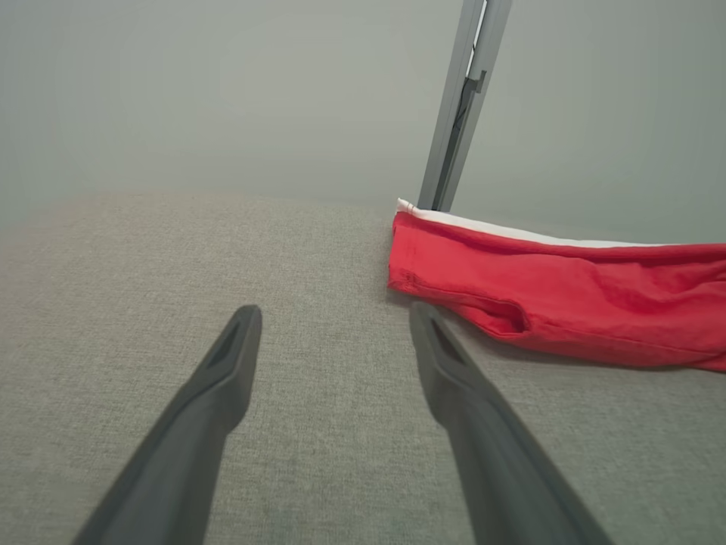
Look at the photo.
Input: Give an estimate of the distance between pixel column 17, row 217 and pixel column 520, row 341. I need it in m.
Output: It's about 1.016 metres.
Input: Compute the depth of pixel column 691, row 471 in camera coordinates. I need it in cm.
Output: I'd say 18.9 centimetres.
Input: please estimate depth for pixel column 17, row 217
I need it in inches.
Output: Pixel column 17, row 217 sits about 29.7 inches away.
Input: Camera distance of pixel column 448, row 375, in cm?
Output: 7.8 centimetres, roughly.
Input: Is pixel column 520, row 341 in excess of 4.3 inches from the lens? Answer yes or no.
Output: yes
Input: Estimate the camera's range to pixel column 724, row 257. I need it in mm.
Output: It's about 300 millimetres away.
